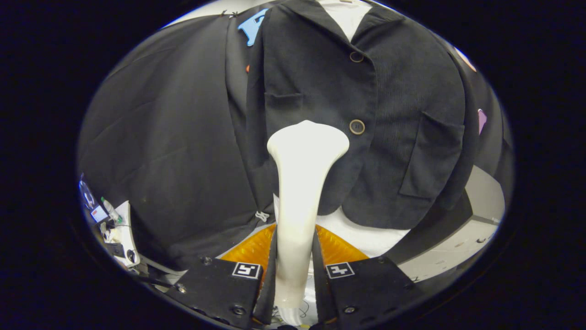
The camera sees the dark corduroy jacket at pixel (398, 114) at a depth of 15.1 centimeters.
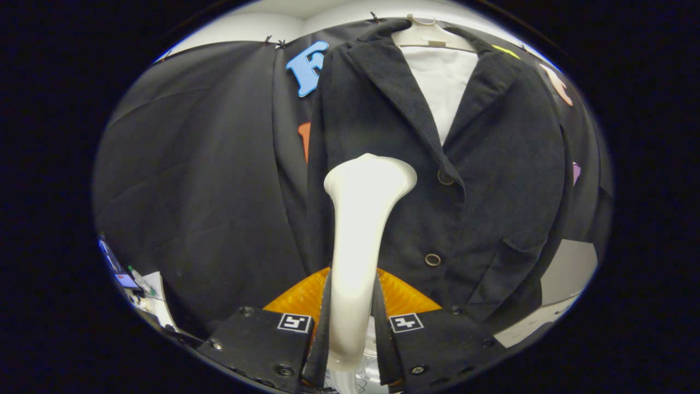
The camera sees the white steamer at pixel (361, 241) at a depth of 12.3 centimeters.
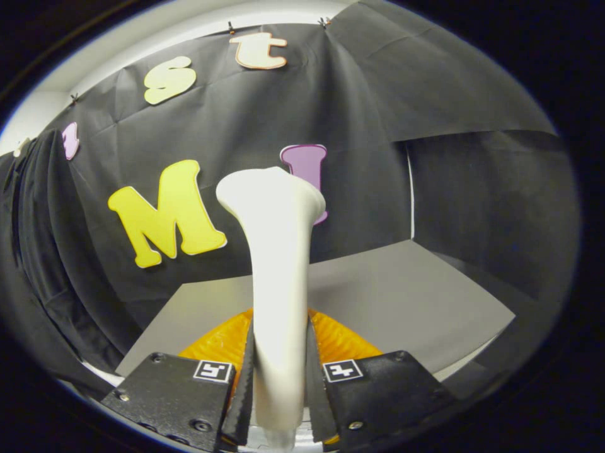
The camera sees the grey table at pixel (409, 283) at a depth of 26.4 centimeters.
